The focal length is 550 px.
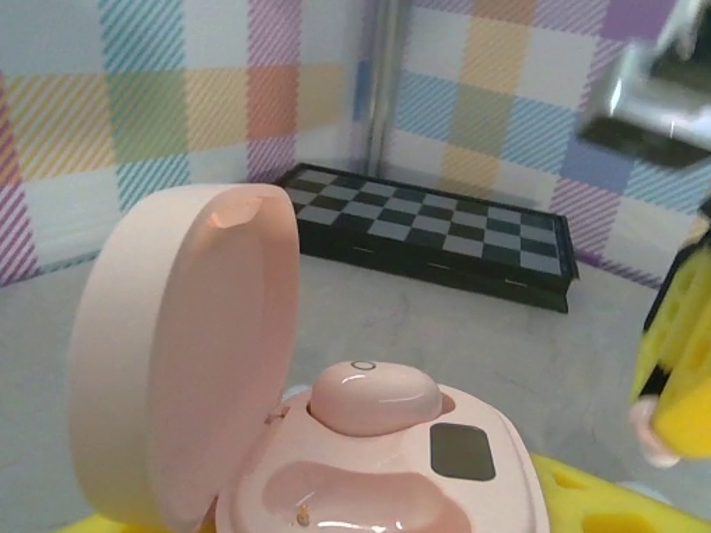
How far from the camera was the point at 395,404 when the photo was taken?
8.2 cm

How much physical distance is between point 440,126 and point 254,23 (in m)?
0.315

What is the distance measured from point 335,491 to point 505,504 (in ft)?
0.068

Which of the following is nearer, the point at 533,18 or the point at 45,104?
the point at 45,104

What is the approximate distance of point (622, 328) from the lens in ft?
1.766

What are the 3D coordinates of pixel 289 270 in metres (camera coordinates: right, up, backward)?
(-0.011, -0.001, -0.096)

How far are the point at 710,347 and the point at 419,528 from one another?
5.30 inches

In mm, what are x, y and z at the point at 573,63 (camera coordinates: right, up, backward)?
(276, 257, -688)

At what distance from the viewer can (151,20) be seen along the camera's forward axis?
53.8 centimetres

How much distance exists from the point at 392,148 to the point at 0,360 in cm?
63.4

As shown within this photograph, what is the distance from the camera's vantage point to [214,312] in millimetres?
74

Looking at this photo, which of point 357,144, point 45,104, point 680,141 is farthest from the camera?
point 357,144

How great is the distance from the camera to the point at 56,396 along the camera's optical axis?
0.372 m

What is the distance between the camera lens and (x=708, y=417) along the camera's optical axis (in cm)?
15.0

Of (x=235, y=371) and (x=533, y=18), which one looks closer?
(x=235, y=371)

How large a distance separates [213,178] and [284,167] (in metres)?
0.125

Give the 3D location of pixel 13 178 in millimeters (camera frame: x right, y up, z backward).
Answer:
(-293, 75, -484)

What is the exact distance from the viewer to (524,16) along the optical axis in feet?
2.321

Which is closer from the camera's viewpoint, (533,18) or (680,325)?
(680,325)

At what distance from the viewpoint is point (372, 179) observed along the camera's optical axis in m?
0.730

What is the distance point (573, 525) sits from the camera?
0.203 ft

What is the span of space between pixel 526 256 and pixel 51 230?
46.5 cm

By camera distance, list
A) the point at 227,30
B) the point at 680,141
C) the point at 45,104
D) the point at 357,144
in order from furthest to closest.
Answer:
the point at 357,144 → the point at 227,30 → the point at 45,104 → the point at 680,141
